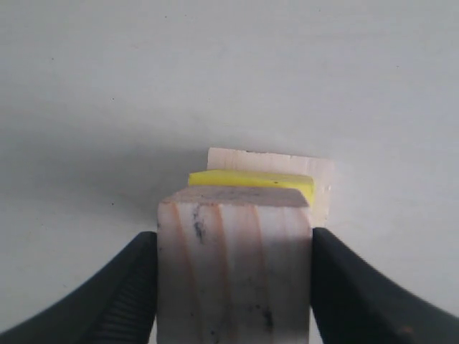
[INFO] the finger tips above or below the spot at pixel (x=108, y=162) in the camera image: below
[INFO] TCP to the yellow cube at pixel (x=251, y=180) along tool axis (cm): 5.4
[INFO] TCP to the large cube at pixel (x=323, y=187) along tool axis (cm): 9.4
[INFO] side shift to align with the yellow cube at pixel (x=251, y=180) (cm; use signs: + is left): -1.0
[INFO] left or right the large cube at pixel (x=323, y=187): right
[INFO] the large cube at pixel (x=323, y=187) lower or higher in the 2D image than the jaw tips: higher
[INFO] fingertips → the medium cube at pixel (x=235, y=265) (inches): 0.4
